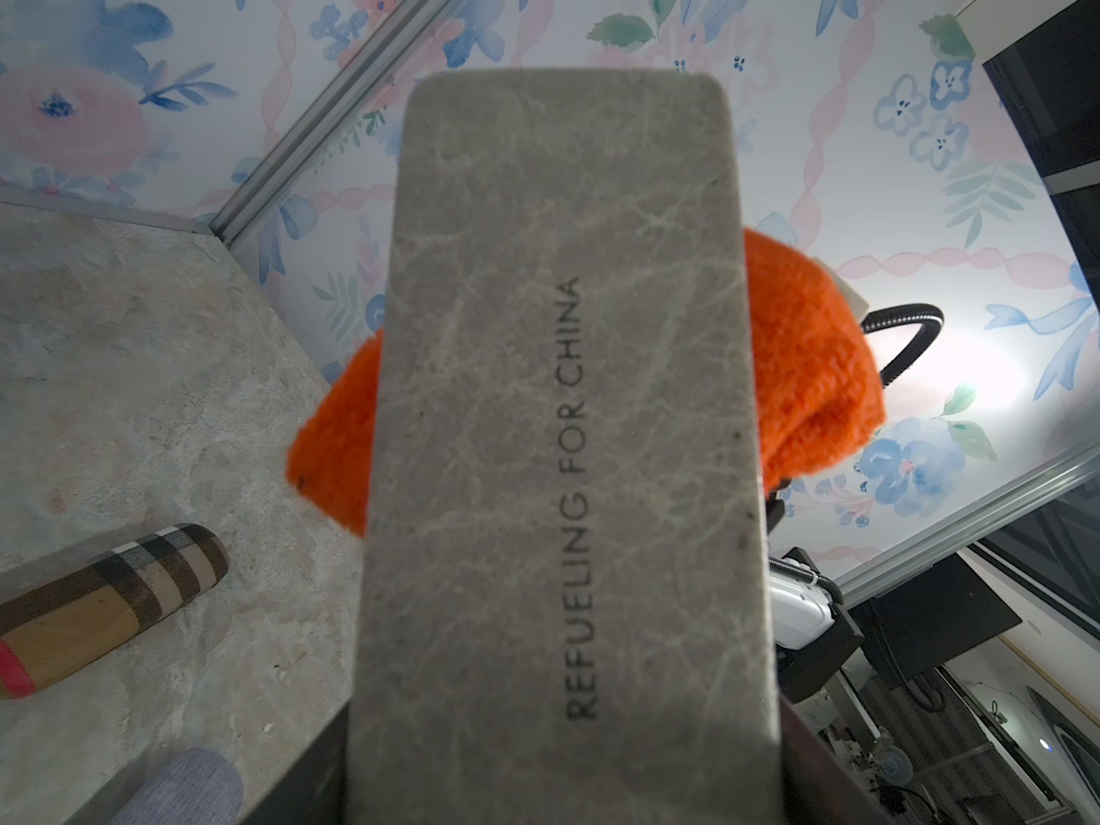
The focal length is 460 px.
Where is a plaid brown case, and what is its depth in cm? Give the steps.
Location: (29, 643)
Edges: (70, 574), (109, 650)
Apparent size = √((109 − 70)² + (650 − 574)²) = 85 px
Actual size ≈ 5.7 cm
Distance from the camera = focal length × actual size ÷ apparent size = 460 × 5.7 ÷ 85 = 30.8 cm
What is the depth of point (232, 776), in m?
0.332
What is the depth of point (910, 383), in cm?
66.9
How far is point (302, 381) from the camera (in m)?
0.681
